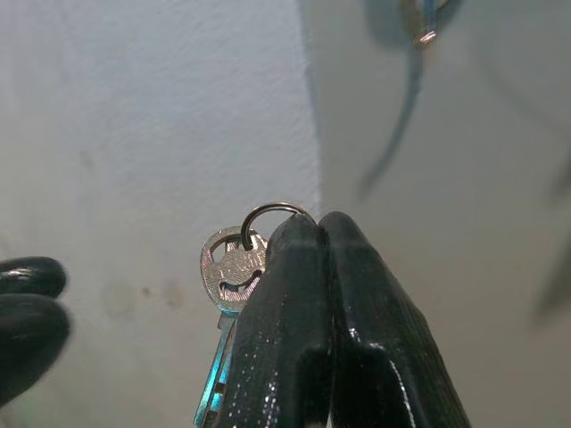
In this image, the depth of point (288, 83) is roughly 14.4cm.
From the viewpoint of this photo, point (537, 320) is 10.1cm away.
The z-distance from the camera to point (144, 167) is 23.6cm.
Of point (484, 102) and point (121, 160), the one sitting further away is point (121, 160).
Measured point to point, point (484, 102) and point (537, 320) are 6.3cm apart.
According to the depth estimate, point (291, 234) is 8.3cm from the camera.
